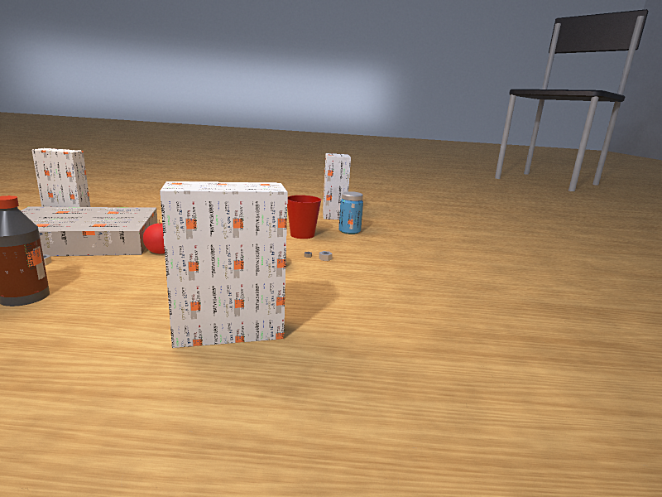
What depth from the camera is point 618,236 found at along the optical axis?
1.246m

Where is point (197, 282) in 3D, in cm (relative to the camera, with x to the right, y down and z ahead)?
(-17.3, 4.4, 53.2)

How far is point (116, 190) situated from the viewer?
143.5 centimetres

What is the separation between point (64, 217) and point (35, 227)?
0.982ft

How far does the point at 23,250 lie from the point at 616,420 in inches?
32.53

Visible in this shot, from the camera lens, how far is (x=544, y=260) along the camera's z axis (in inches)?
39.05

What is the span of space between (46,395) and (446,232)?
98.9 centimetres

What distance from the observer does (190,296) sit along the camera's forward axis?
1.759ft

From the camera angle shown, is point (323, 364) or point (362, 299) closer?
point (323, 364)

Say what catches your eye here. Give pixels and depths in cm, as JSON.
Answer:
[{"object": "box", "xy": [335, 183], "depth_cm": 119.9}, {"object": "cup", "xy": [303, 215], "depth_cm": 101.0}]

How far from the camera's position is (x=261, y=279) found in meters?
0.553

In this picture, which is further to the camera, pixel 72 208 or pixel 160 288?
pixel 72 208

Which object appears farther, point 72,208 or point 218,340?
point 72,208

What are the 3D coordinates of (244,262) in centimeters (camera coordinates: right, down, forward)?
(-11.3, 1.9, 53.9)

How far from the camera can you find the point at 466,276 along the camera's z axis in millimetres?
865

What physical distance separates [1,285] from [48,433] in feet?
1.101

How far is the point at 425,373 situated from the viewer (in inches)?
21.00

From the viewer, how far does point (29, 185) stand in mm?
1416
